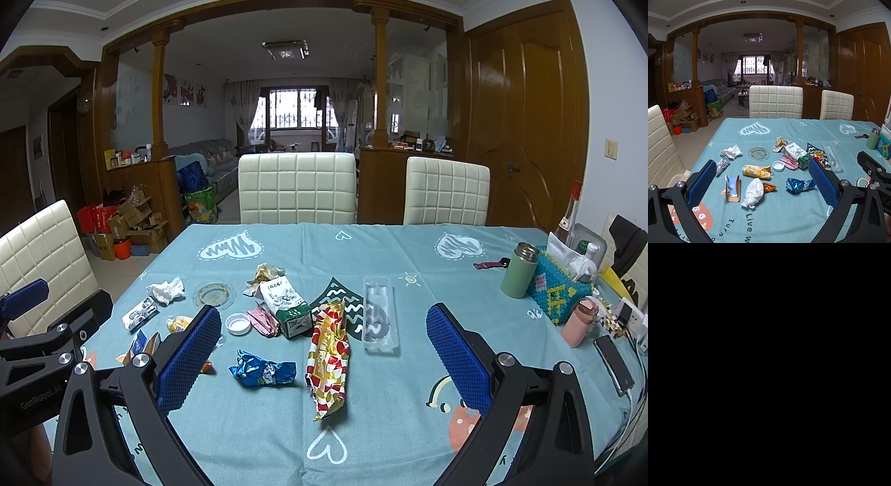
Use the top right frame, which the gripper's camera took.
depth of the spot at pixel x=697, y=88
That's 189.2 cm.
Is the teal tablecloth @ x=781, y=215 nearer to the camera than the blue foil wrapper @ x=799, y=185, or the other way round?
It's the teal tablecloth.
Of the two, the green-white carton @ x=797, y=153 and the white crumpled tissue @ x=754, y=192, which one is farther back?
The green-white carton, I'd say.
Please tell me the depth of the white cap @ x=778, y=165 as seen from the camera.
About 37.3 cm.
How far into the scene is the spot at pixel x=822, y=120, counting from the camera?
I'd say 76.0 cm.
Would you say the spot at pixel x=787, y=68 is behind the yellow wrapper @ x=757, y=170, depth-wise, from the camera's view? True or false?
true
